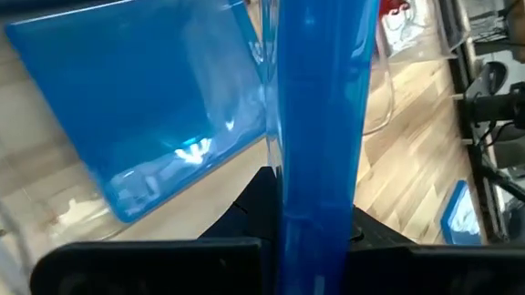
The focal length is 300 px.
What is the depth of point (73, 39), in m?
0.175
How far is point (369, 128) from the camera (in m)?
0.409
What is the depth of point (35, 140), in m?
0.171
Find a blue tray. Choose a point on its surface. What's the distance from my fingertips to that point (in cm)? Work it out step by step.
Where the fingertips would meet: at (292, 185), depth ≈ 11.0 cm
Blue tray: at (141, 66), depth ≈ 20.1 cm
Forward = object depth - fingertip depth = 20.1 - 11.0 = 9.1 cm
Right of the fingertips ≈ -9.4 cm
Down from the fingertips ≈ -6.6 cm
Distance = √(forward² + right² + down²) = √(9.1² + (-9.4)² + (-6.6)²) = 14.7 cm
